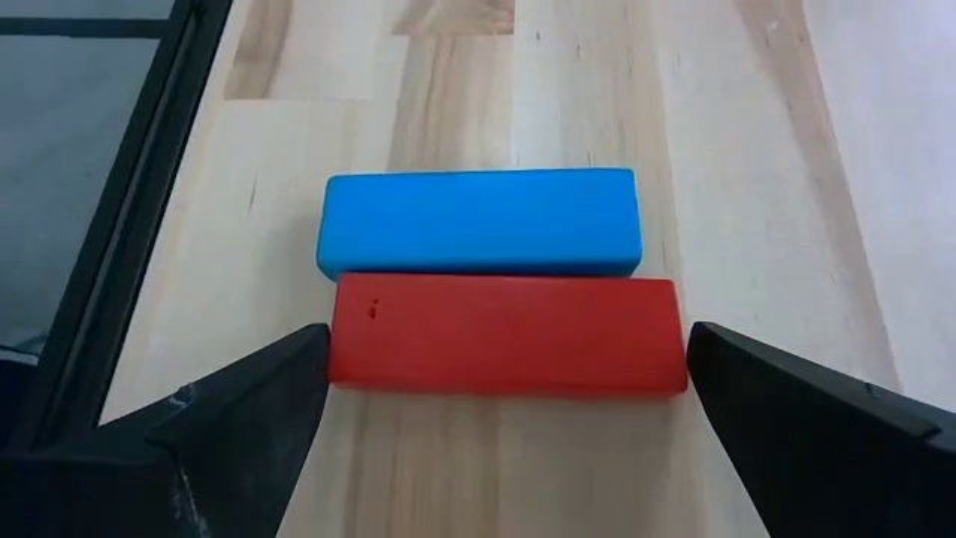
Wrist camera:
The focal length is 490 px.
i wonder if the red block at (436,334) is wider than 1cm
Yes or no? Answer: yes
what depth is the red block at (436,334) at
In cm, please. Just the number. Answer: 10.6
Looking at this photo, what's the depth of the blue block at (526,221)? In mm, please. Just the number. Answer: 112
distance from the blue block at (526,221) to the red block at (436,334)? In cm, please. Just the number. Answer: 3.3
